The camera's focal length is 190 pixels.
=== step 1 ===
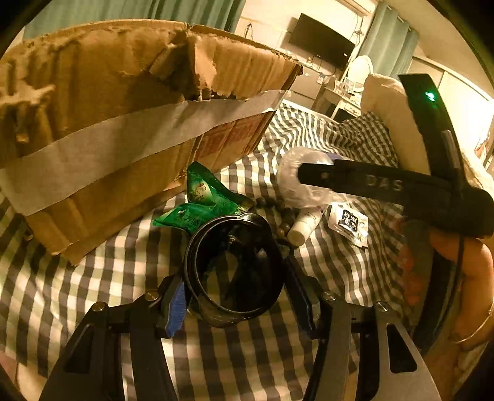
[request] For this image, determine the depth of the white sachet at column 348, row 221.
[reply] Around 8.6 in.
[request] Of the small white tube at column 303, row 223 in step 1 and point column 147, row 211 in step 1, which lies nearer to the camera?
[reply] Point column 147, row 211 in step 1.
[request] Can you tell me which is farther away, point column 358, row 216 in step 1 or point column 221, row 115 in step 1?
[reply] Point column 358, row 216 in step 1.
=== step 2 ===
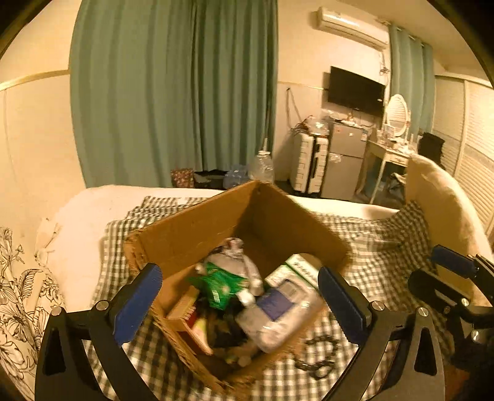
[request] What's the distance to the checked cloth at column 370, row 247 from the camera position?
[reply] Around 16.6 in.
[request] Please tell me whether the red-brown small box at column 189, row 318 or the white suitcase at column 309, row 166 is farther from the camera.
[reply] The white suitcase.
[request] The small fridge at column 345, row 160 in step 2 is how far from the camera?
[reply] Around 62.5 in.
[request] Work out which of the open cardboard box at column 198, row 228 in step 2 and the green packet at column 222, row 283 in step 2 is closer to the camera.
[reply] The green packet.
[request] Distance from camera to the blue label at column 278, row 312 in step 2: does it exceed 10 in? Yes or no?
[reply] No.
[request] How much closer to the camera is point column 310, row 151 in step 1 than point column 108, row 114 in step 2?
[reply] 21.9 in.
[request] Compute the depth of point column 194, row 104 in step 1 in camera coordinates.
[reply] Around 3.4 in.
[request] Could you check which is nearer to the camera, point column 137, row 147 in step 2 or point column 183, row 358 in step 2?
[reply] Point column 183, row 358 in step 2.
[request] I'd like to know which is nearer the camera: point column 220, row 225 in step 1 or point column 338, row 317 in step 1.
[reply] Point column 338, row 317 in step 1.
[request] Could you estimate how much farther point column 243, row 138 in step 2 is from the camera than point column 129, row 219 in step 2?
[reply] Around 64.4 in.
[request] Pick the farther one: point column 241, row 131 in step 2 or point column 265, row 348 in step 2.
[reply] Point column 241, row 131 in step 2.
